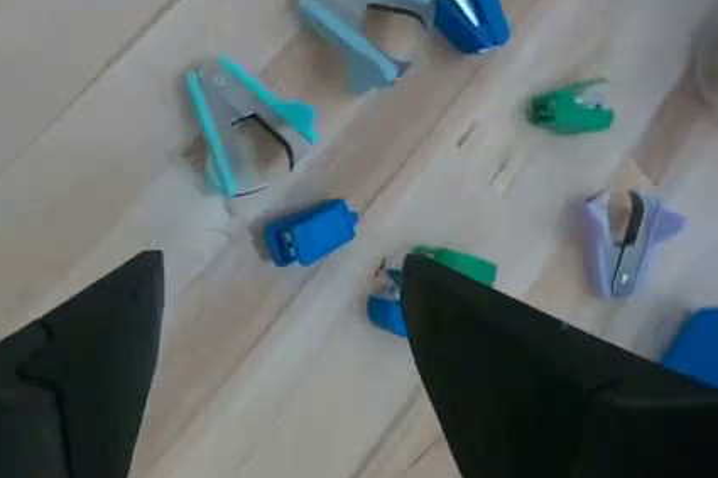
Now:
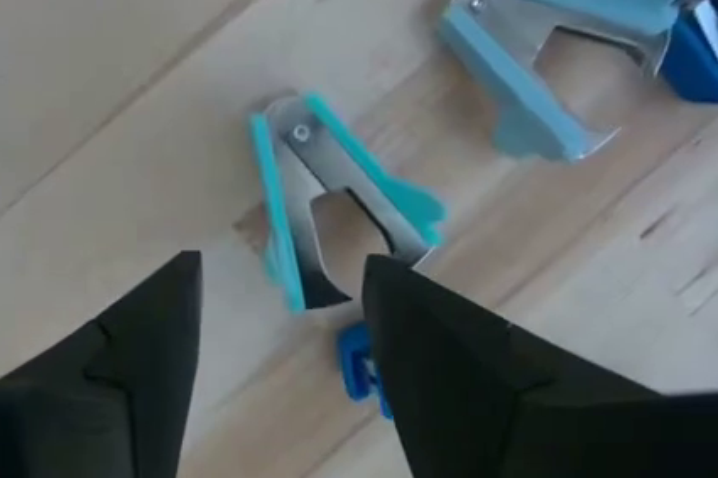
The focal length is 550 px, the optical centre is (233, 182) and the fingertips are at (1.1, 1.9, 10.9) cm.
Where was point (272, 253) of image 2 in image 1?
[210, 165]
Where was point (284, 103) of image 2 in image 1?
[206, 63]
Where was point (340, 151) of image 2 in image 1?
[247, 89]
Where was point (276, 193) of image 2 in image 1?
[208, 118]
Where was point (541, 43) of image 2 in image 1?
[361, 14]
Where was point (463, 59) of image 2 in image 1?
[316, 29]
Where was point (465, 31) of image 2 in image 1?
[313, 10]
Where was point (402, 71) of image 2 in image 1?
[281, 42]
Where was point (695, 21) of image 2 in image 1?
out of view
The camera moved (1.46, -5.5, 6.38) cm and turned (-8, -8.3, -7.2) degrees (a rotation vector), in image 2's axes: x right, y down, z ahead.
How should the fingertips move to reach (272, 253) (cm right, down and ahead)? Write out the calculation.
Same point in image 1: (210, 165)
Lens distortion: small
With the camera's turn undone = (210, 165) rotated by (8, 8.3, 7.2) degrees = (297, 89)
Parallax in y = 89 - 253 = -164 px
Pixels from centre = 89 - 182 = -93 px
Depth = (focal length * move down - pixels from centre * move ahead) / parallax = (550 * (-5.5) - (-93) * 6.38) / (-164) = (-3025 - (-593.34)) / (-164) = -2431.66 / (-164) = 14.8 cm
Right of the camera = (x - centre x) * depth / focal length = (272 - 233) * 14.8 / 550 = 1.0 cm
Down from the camera = (y - centre y) * depth / focal length = (253 - 182) * 14.8 / 550 = 1.9 cm
From the fingertips = (right, down, depth) - fingertips = (1.0, 1.9, 14.8) - (1.1, 1.9, 10.9) = (-0.1, 0.0, 3.9) cm
Would closing now pinch that exact spot? no
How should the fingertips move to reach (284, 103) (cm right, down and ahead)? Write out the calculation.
Same point in image 1: (206, 63)
Lens distortion: small
With the camera's turn undone = (206, 63) rotated by (8, 8.3, 7.2) degrees = (307, -19)
Parallax in y = -19 - 103 = -122 px
Pixels from centre = -19 - 182 = -201 px
Depth = (focal length * move down - pixels from centre * move ahead) / parallax = (550 * (-5.5) - (-201) * 6.38) / (-122) = (-3025 - (-1282.38)) / (-122) = -1742.62 / (-122) = 14.3 cm
Right of the camera = (x - centre x) * depth / focal length = (284 - 233) * 14.3 / 550 = 1.3 cm
Down from the camera = (y - centre y) * depth / focal length = (103 - 182) * 14.3 / 550 = -2.1 cm
From the fingertips = (right, down, depth) - fingertips = (1.3, -2.1, 14.3) - (1.1, 1.9, 10.9) = (0.2, -4.0, 3.4) cm
Would closing now pinch that exact spot? no
